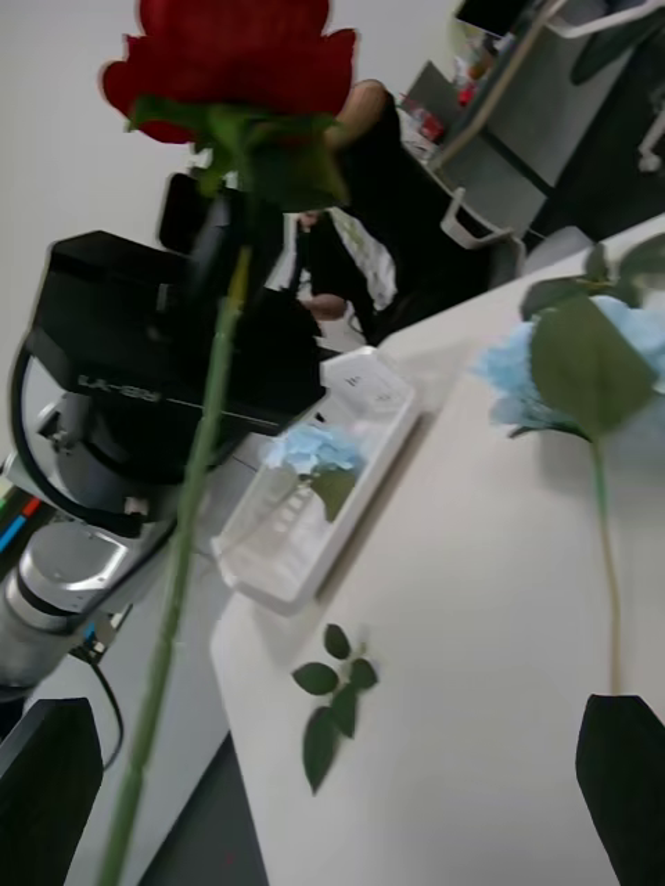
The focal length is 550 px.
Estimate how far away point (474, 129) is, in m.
1.907
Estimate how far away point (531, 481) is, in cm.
47.8
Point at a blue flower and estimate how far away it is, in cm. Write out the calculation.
Location: (305, 450)
Edges: (313, 425), (313, 472)
Apparent size = 472 - 425 = 47 px
Real size ≈ 6.8 cm
Depth = focal length · real size / apparent size = 550 · 6.8 / 47 = 79.6 cm
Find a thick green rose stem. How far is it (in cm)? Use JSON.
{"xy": [220, 357], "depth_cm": 20.1}
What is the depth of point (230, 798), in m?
2.464
